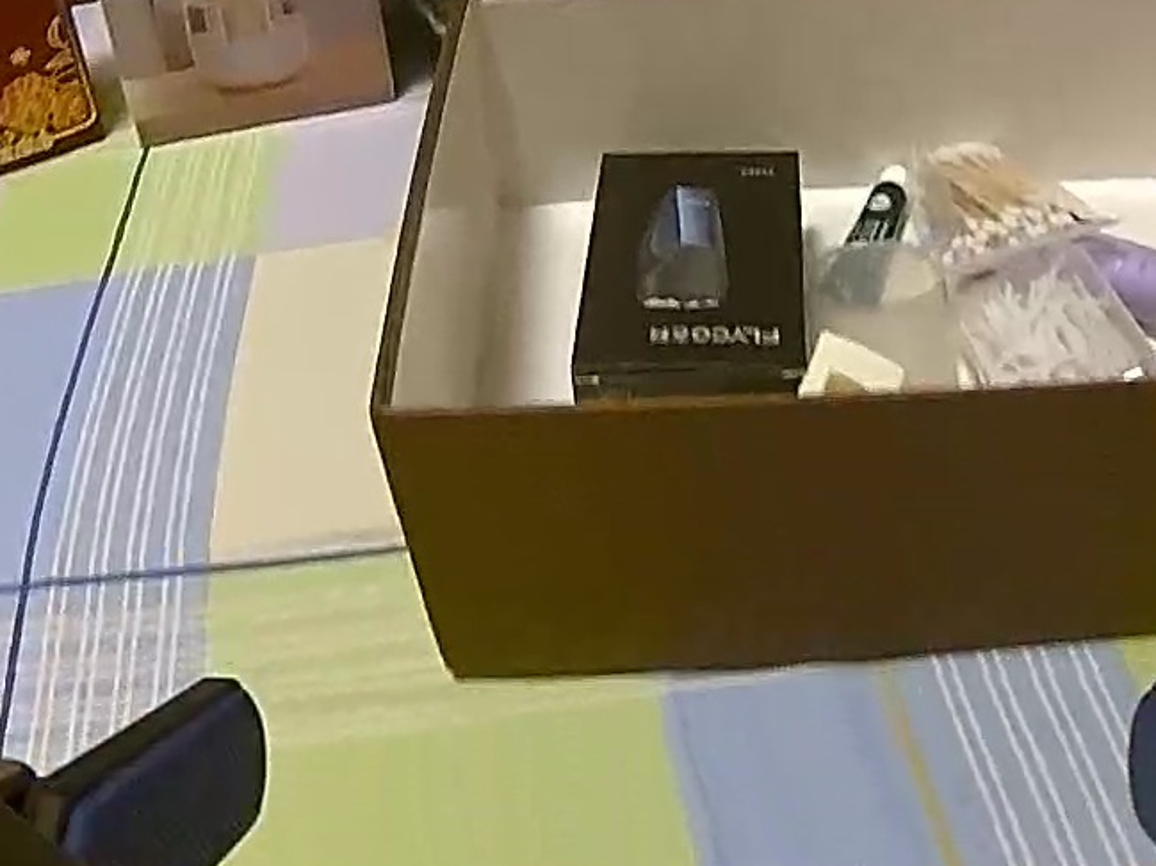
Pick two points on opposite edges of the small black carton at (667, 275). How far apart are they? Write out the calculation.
True size ≈ 7.8 cm
Opposite edges: (585, 278), (802, 271)
Size in the image = √((802 − 585)² + (278 − 271)²) = 217 px
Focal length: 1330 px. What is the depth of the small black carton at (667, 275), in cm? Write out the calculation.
Distance = focal length × true size ÷ size in the image = 1330 × 7.8 ÷ 217 = 47.8 cm
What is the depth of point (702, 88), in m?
0.540
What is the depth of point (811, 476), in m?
0.341
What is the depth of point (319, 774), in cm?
37.9
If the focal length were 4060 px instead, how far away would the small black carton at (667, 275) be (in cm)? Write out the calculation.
Distance = focal length × true size ÷ size in the image = 4060 × 7.8 ÷ 217 = 145.9 cm
